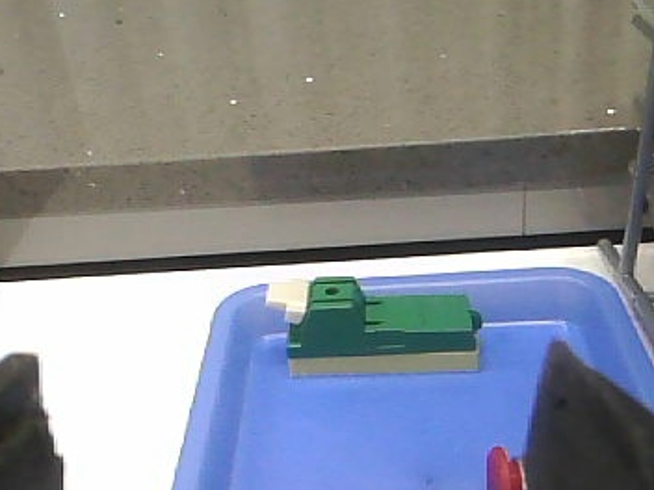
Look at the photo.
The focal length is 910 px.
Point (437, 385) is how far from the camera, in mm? 563 mm.
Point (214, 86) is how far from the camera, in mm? 804 mm.
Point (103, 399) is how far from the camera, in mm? 583 mm.
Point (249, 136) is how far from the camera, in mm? 696 mm.
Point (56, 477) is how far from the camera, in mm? 103 mm.
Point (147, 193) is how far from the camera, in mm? 685 mm.
